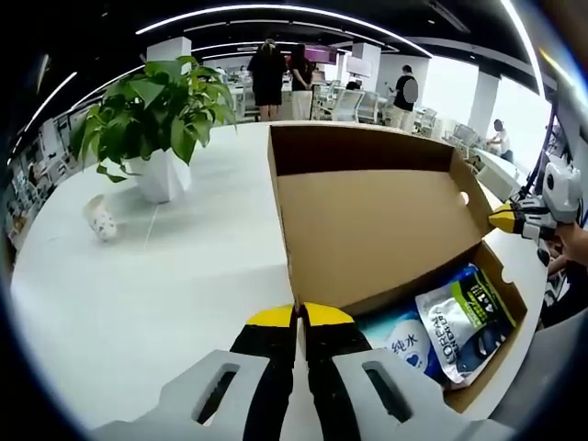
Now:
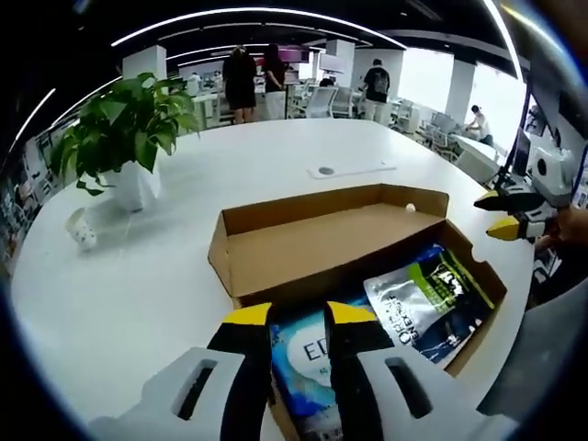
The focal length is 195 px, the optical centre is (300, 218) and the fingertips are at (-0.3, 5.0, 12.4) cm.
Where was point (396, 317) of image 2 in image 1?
[441, 332]
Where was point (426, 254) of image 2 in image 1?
[463, 273]
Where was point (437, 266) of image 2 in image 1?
[473, 285]
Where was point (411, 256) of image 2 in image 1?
[451, 274]
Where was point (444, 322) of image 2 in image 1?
[477, 338]
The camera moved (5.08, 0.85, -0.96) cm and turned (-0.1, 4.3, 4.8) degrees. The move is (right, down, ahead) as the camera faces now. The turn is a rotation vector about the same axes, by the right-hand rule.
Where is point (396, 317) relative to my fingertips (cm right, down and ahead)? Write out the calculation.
Match in image 1: (441, 332)
Lens distortion: too large to triangulate
Depth ≈ 15.5 cm
Right of the camera ≈ 9.3 cm
Down from the camera ≈ 9.7 cm
From the fingertips = (right, down, depth) - fingertips = (9.3, 9.7, 15.5) - (-0.3, 5.0, 12.4) = (9.6, 4.7, 3.1) cm
If I closed now, would that point be between the fingertips? no
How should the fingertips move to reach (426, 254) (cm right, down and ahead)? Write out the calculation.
Match in image 1: (463, 273)
Lens distortion: too large to triangulate
Depth ≈ 21.8 cm
Right of the camera ≈ 16.9 cm
Down from the camera ≈ 4.9 cm
From the fingertips = (right, down, depth) - fingertips = (16.9, 4.9, 21.8) - (-0.3, 5.0, 12.4) = (17.2, -0.1, 9.4) cm
If I closed now, would that point be between the fingertips? no
